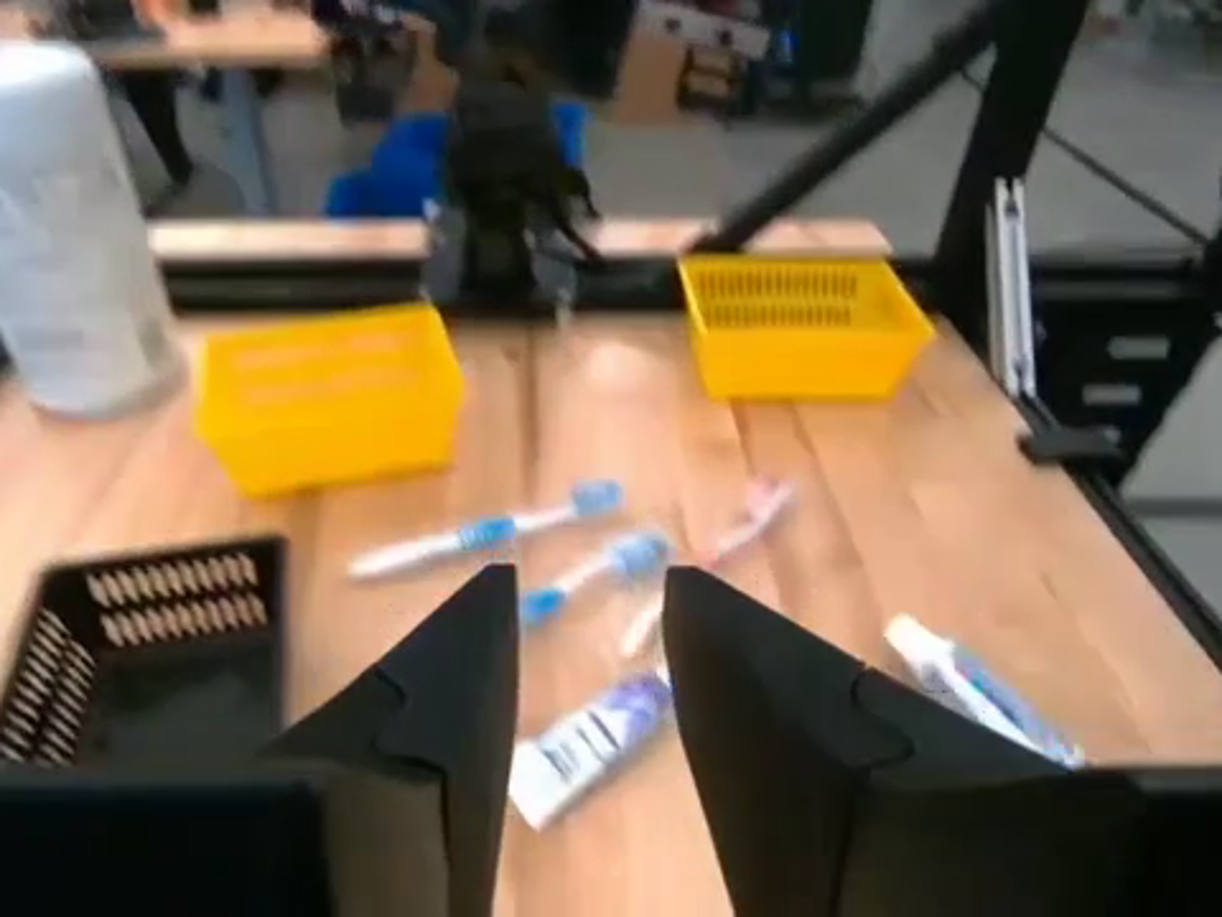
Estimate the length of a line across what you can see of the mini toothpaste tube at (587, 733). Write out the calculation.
Real size ≈ 2.9 cm
Opposite edges: (571, 713), (615, 769)
Size in pixels = √((615 - 571)² + (769 - 713)²) = 71 px
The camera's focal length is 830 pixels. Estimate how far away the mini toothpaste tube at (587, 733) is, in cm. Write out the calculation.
Distance from the camera = focal length × real size / size in pixels = 830 × 2.9 / 71 = 33.9 cm
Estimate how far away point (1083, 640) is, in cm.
40.3
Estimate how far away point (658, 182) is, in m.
3.115
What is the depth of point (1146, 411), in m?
0.691
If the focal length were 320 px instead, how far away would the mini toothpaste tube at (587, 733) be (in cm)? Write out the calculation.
Distance from the camera = focal length × real size / size in pixels = 320 × 2.9 / 71 = 13.1 cm
